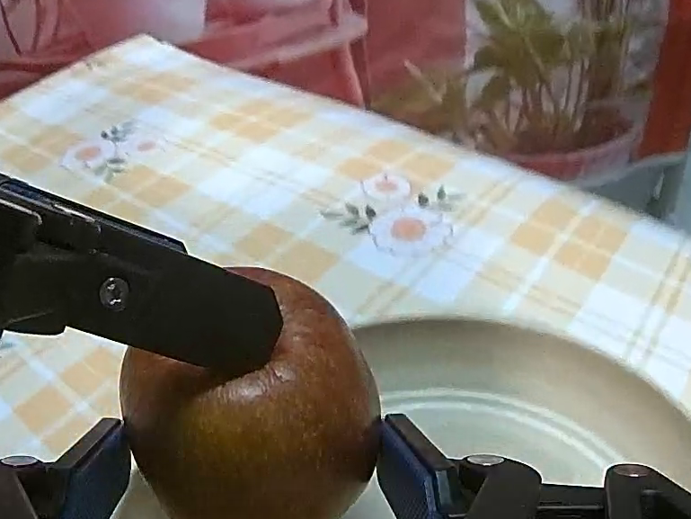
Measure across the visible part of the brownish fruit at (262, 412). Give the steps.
True size ≈ 5.1 cm
Edge pixels: (155, 494), (355, 341)
Size in the image = √((355 − 155)² + (494 − 341)²) = 252 px
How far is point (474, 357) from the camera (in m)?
0.23
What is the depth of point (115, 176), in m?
0.39
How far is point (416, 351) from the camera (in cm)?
23.2
